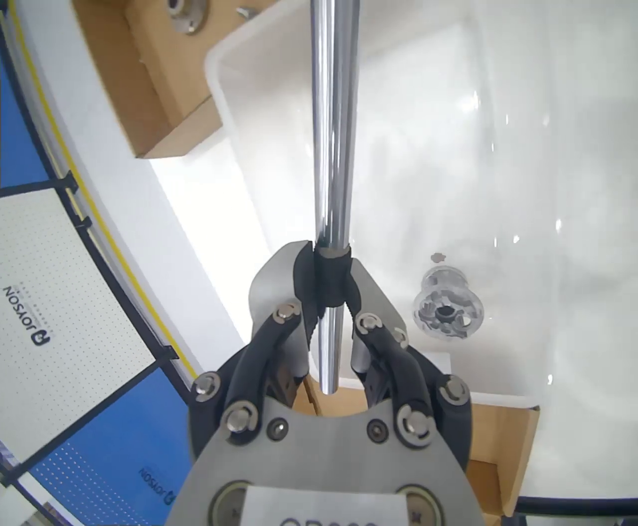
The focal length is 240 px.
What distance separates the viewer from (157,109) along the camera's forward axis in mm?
275

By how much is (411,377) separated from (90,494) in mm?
1933

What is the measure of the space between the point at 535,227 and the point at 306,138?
8.76 inches

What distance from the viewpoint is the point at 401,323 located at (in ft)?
0.306

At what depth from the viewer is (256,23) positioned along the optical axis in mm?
160

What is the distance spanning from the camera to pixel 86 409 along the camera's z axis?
3.799ft

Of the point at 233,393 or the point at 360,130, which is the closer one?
the point at 233,393

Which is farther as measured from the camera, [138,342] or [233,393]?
[138,342]

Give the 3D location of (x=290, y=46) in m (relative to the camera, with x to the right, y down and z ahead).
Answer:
(-0.016, -0.183, 0.192)

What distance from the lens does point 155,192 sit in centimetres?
100.0

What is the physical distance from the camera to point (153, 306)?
1.324 metres

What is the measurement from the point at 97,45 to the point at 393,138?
33.4 cm

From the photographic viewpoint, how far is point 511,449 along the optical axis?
0.234 meters

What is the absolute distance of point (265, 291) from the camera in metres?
0.106

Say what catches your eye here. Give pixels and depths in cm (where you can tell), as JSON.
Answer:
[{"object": "clear tray", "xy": [225, 90]}, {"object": "ribbed silver pulley", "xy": [447, 309], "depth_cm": 20.1}]

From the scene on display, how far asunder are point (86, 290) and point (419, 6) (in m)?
1.785

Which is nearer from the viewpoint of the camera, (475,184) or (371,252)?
(475,184)

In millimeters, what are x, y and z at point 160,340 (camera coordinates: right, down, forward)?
(-922, 475, 1448)
